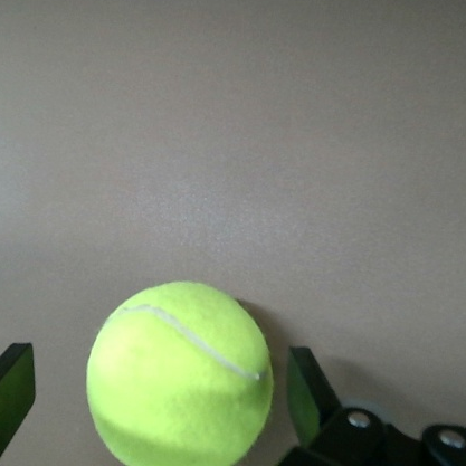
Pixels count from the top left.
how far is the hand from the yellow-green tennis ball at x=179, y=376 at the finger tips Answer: 2.2 centimetres
